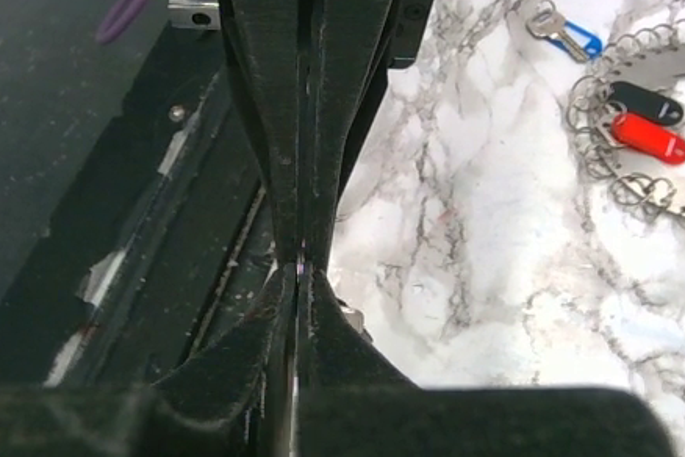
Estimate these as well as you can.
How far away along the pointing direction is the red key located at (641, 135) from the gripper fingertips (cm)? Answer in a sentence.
Ignoring sideways offset, the red key located at (641, 135) is ahead of the fingertips along the gripper's pointing direction by 19.0 cm.

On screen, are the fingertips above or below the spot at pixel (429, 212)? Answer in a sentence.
The fingertips appear below the spot at pixel (429, 212) in the 2D image.

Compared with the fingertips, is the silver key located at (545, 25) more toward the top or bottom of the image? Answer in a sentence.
The silver key located at (545, 25) is closer to the top edge than the fingertips.

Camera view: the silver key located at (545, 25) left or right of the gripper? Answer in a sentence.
To reach the silver key located at (545, 25), the hand has to go right.

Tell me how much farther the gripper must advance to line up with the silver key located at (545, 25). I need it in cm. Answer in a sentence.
For the fingertips to be even with the silver key located at (545, 25), the arm must advance 29.7 cm.

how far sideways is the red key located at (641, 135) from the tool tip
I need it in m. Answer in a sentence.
Centering the tool tip on the red key located at (641, 135) calls for a sideways translation of 0.201 m right.

